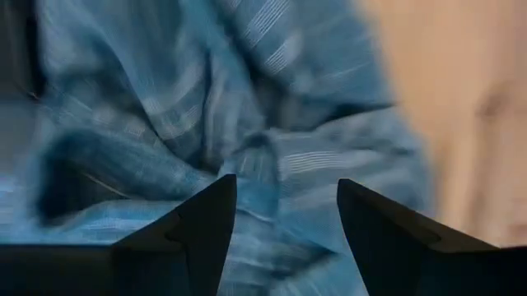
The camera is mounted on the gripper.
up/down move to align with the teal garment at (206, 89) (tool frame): up by 0.03 metres
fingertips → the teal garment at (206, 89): 0.09 metres
